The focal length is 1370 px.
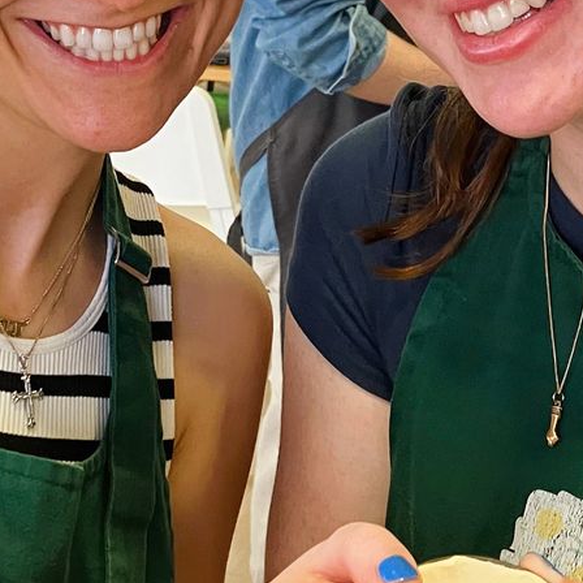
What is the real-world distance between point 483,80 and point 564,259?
0.24 m

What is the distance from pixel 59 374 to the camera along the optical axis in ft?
4.82

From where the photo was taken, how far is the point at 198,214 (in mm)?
4561

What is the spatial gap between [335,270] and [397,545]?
19.4 inches

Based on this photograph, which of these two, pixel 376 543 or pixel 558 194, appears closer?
pixel 376 543

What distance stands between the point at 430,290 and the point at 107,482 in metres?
0.40

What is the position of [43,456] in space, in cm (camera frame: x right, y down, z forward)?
(-26, 17, 143)

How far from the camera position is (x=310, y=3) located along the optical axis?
2.43 meters

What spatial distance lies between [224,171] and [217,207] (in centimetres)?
10

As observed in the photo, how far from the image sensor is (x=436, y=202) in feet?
4.77

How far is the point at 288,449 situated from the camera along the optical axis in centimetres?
156

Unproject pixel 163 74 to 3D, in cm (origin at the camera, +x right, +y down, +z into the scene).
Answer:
(-13, -22, 138)

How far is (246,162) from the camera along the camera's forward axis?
2.70 metres

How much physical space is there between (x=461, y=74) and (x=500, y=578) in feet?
1.56

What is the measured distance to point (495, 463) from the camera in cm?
140

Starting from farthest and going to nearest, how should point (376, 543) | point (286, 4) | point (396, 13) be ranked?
point (286, 4)
point (396, 13)
point (376, 543)

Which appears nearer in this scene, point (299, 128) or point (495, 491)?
point (495, 491)

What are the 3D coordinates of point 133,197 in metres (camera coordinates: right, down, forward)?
(-0.19, -0.11, 1.65)

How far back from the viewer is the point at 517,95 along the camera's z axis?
4.02 ft

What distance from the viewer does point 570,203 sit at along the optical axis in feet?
4.64

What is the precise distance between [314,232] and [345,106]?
3.62 ft

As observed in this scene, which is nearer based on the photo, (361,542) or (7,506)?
(361,542)

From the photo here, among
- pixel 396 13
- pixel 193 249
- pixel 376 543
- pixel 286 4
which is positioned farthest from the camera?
pixel 286 4
